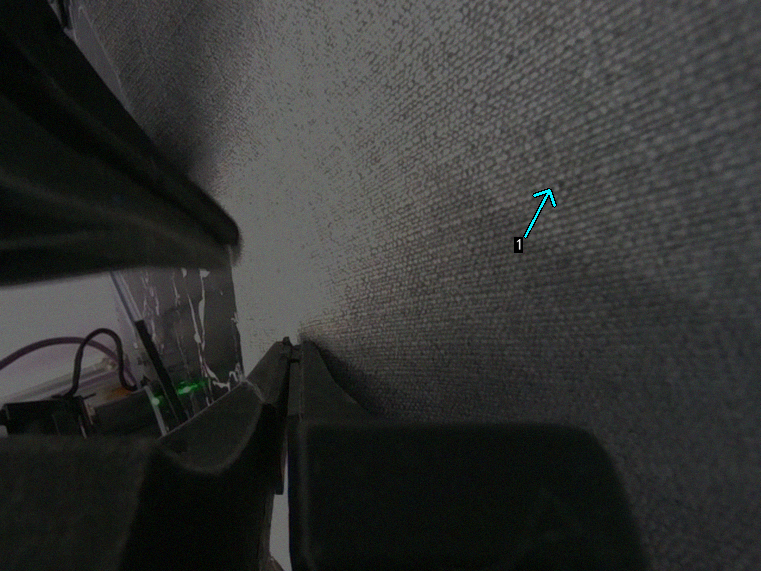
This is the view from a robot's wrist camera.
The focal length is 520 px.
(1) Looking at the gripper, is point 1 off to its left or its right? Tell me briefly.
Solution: Right, as far as I can tell.
